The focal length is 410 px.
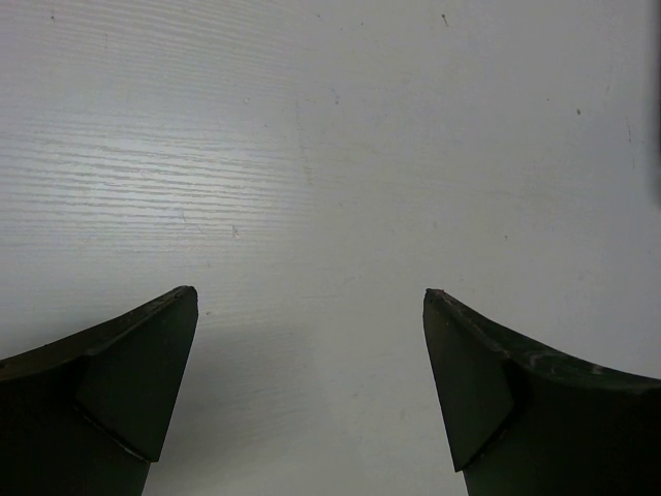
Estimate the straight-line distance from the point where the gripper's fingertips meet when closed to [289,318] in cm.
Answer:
12.3

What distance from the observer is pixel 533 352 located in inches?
3.38

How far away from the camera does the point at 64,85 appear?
0.686ft

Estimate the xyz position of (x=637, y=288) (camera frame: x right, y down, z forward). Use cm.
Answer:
(38.7, 4.5, 49.2)

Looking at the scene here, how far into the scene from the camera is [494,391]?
0.087 meters

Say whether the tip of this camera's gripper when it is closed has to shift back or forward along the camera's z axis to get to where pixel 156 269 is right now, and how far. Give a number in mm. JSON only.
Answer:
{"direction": "forward", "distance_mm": 80}

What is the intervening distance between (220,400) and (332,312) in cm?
9.2

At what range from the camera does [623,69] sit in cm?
48.6

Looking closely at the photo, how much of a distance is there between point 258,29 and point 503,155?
244 mm

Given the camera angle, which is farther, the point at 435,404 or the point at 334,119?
the point at 435,404

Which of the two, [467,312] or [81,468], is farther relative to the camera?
[467,312]

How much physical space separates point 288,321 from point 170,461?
10.5 cm

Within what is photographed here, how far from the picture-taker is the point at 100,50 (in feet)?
0.713

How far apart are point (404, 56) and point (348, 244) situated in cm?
15.9

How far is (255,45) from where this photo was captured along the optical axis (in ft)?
0.853

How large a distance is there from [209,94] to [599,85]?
0.452 m

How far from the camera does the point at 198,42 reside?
0.243 metres

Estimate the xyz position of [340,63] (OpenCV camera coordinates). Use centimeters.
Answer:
(1.3, -13.6, 29.1)

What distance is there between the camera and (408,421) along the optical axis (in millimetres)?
314

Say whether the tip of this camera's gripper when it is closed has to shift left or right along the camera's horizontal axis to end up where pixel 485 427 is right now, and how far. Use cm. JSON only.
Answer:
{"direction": "right", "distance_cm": 4.3}

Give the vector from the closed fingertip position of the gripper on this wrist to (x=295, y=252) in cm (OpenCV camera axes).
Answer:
(-1.3, -1.6, 12.2)

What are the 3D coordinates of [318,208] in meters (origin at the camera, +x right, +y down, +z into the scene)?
(-0.003, -0.030, 0.280)

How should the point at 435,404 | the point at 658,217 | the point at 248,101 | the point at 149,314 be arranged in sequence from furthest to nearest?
the point at 658,217 > the point at 435,404 > the point at 248,101 > the point at 149,314

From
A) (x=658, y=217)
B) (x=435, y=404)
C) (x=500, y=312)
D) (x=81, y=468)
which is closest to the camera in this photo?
(x=81, y=468)

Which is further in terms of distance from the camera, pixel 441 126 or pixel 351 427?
pixel 441 126

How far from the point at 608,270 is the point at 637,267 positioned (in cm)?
6.7

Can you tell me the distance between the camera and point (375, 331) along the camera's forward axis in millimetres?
301
